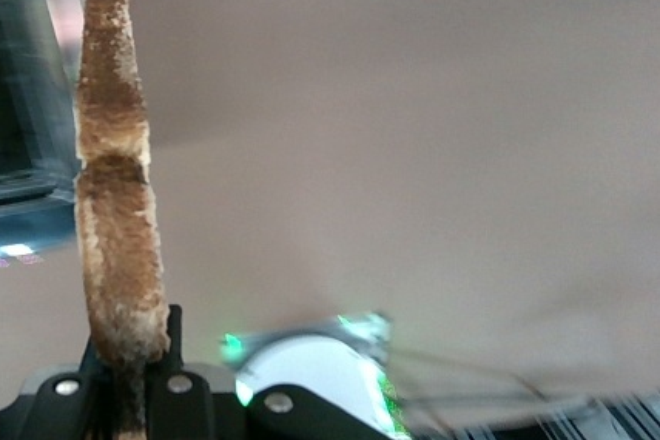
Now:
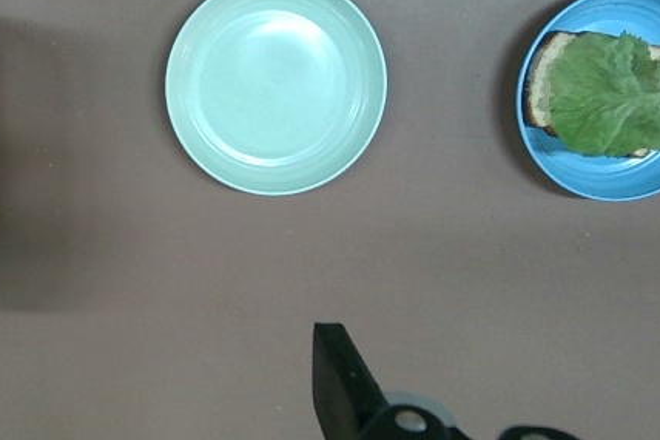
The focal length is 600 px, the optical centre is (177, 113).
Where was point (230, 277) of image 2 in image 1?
[371, 73]
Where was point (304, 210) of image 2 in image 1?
out of view
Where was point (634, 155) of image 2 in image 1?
out of view
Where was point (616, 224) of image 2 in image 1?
out of view
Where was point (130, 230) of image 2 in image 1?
[261, 44]
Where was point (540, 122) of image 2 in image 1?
out of view
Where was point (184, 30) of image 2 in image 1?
out of view
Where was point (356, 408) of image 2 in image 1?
on the gripper
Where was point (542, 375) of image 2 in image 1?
out of view
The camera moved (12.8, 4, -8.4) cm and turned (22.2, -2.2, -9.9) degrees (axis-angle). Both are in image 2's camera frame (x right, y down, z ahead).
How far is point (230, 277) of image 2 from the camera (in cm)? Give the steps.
In image 1: (371, 73)
Lens distortion: small
Without the rotation = (371, 73) rotated by (-22.2, 2.2, 9.9) degrees = (393, 352)
Parallax in x = 393 − 230 = 163 px
Pixels from centre = 393 − 177 = 216 px
Depth = (focal length × move right − pixels from centre × move ahead) ÷ parallax = (600 × 12.8 − 216 × (-8.4)) ÷ 163 = (7680 − (-1814.4)) ÷ 163 = 9494.4 ÷ 163 = 58.2 cm
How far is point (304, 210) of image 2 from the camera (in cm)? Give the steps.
In image 1: out of view, so can't triangulate
Estimated depth ≈ 57.4 cm
